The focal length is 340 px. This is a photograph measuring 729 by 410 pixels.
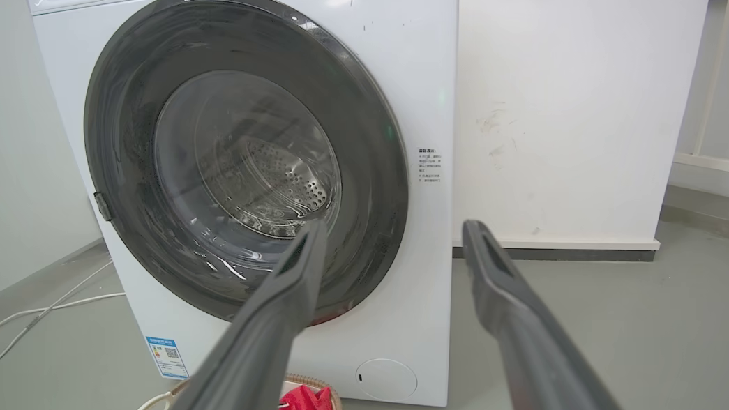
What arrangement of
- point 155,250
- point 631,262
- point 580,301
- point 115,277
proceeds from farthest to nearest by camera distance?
point 115,277 → point 631,262 → point 580,301 → point 155,250

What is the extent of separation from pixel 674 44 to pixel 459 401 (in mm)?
1016

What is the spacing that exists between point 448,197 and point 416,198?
0.145 ft

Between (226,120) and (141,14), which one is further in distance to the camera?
(226,120)

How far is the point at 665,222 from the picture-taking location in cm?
124.4

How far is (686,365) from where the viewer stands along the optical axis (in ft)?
2.184

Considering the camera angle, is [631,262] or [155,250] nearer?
[155,250]

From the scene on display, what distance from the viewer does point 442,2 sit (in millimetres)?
387

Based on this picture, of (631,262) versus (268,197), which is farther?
(631,262)

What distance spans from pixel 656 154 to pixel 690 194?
671 mm

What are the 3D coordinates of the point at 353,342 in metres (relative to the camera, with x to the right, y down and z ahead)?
(-0.020, 0.243, 0.605)

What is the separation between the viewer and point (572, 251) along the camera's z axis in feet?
3.509

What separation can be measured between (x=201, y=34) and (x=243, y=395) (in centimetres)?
47.3

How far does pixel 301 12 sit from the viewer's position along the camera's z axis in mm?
422

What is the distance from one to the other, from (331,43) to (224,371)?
38.3 centimetres

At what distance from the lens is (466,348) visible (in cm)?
78.9

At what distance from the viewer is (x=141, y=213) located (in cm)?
56.2

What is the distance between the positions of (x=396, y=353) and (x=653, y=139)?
92.7cm

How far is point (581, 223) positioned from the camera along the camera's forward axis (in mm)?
1034

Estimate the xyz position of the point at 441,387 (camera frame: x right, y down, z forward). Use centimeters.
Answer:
(14.0, 33.3, 61.1)

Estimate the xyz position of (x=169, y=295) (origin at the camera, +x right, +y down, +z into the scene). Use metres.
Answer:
(-0.357, 0.166, 0.649)

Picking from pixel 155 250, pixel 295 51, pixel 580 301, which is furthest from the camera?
pixel 580 301

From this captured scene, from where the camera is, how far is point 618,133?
91.8cm
